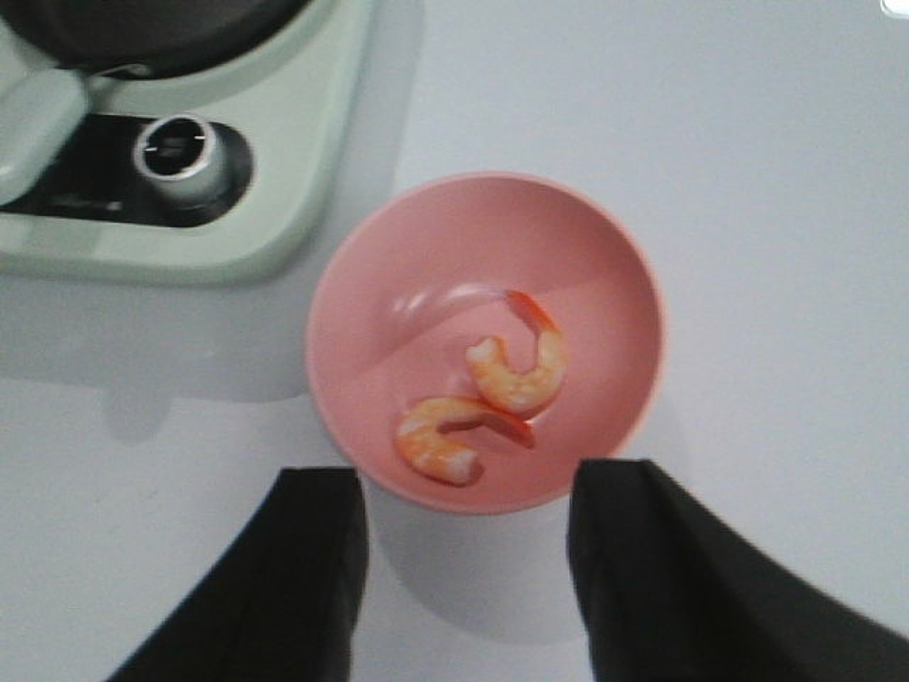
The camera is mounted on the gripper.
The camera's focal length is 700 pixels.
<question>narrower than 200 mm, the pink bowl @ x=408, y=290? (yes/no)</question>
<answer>yes</answer>
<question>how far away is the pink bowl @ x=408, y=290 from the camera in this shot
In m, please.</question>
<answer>about 0.304 m</answer>
